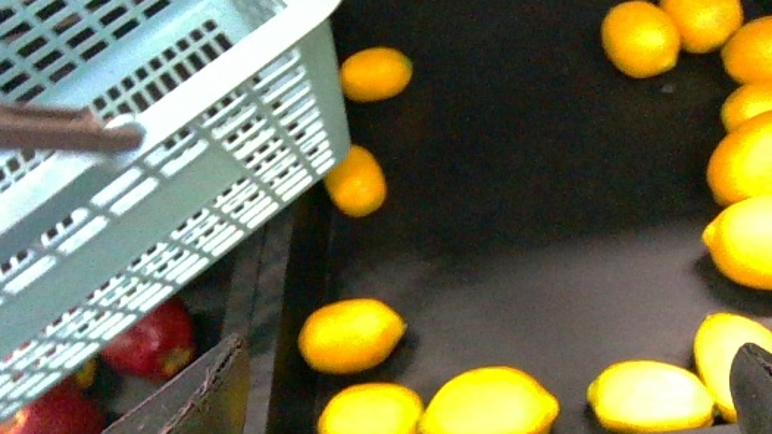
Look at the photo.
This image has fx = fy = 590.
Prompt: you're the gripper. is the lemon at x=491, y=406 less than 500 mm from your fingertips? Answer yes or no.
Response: yes

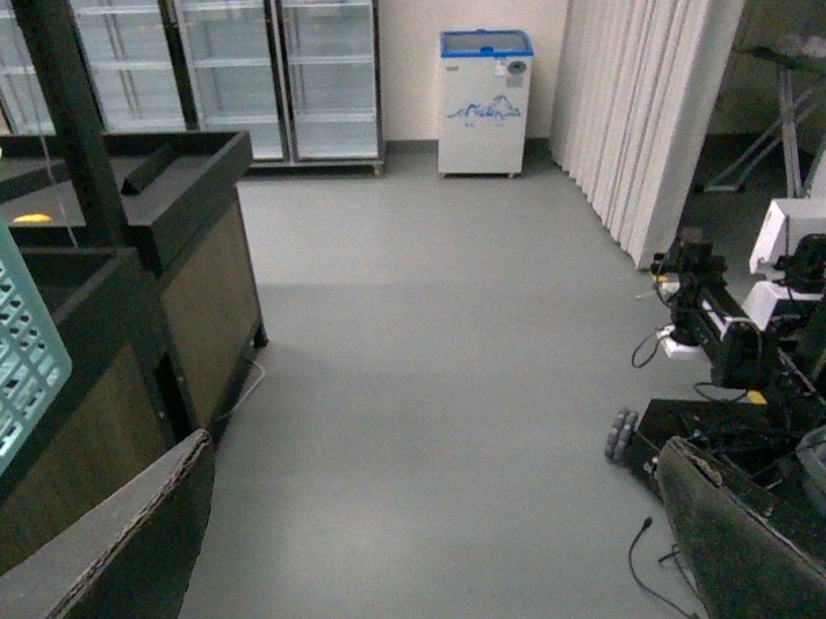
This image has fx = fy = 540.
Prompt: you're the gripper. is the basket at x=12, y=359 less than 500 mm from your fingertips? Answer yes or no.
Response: yes

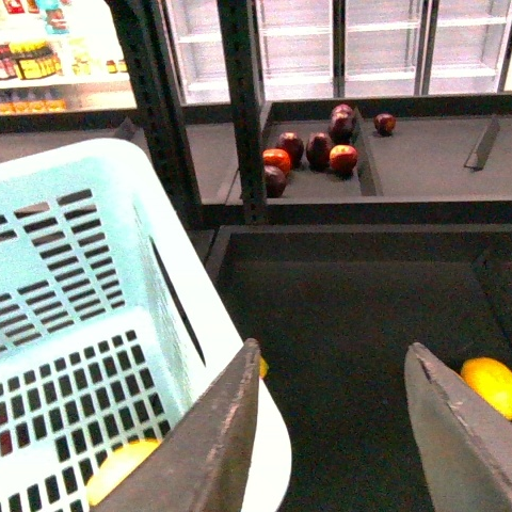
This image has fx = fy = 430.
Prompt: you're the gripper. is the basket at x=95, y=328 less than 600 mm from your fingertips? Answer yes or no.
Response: yes

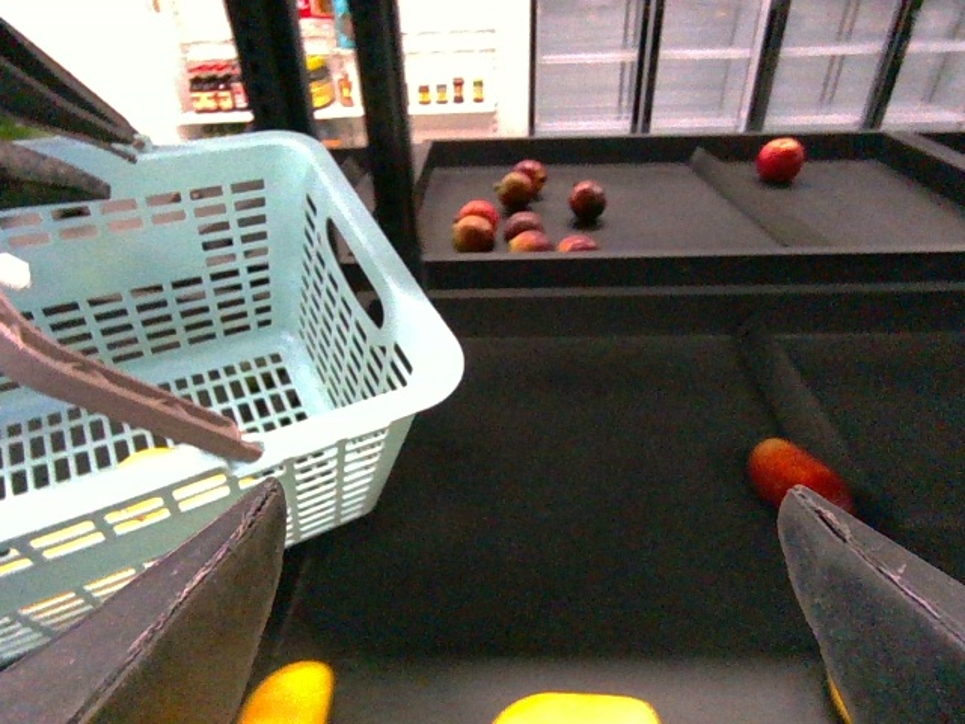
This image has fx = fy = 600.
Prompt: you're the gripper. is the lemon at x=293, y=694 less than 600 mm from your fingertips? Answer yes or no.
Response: yes

